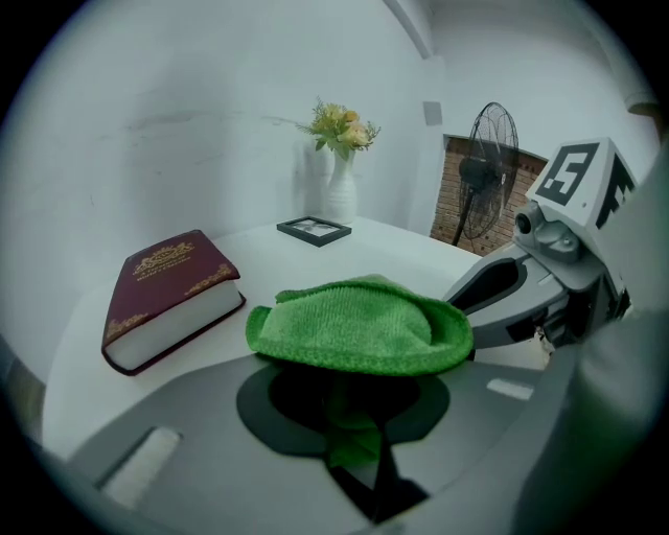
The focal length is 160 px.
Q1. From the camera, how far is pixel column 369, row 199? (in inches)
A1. It's about 30.3 in away.

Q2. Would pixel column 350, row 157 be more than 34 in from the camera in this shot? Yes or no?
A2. No

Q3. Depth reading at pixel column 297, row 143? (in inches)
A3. Around 15.2 in.

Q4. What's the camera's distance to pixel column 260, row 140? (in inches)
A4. The camera is 12.3 in from pixel column 260, row 140.

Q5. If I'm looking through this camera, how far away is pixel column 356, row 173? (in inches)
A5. The camera is 24.9 in from pixel column 356, row 173.

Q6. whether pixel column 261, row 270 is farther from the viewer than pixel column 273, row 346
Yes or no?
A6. Yes

